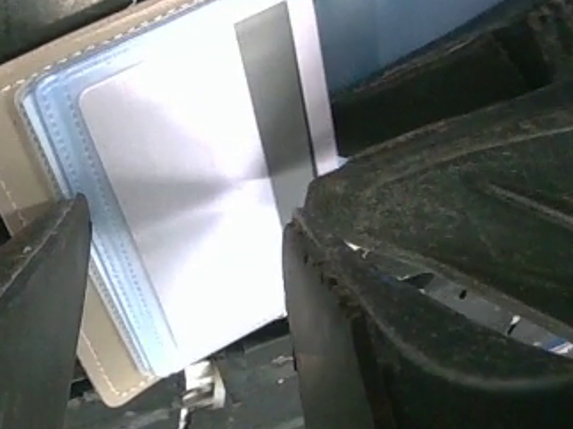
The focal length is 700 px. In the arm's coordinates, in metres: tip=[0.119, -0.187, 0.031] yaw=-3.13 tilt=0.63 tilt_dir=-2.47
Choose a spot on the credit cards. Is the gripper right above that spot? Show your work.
Credit cards: pixel (180, 171)
Where the gripper would land: (167, 202)
Gap right in the image ≈ 0.003 m
Gap up in the image ≈ 0.007 m
Image right, in the arm's axes = (cos(yaw), sin(yaw)) = (cos(-3.13), sin(-3.13)) = (-1.000, -0.012)
Image up, in the arm's axes = (-sin(yaw), cos(yaw)) = (0.012, -1.000)
Move = gap right × image right + gap up × image up = 0.003 × (-1.000, -0.012) + 0.007 × (0.012, -1.000) = (-0.003, -0.007) m
Target = tip + move = (0.119, -0.187) + (-0.003, -0.007) = (0.116, -0.194) m
Distance to move = √((-0.003)² + (-0.007)²) = 0.008 m
Lined up (within 0.02 m)? 0.008 < 0.02, so yes
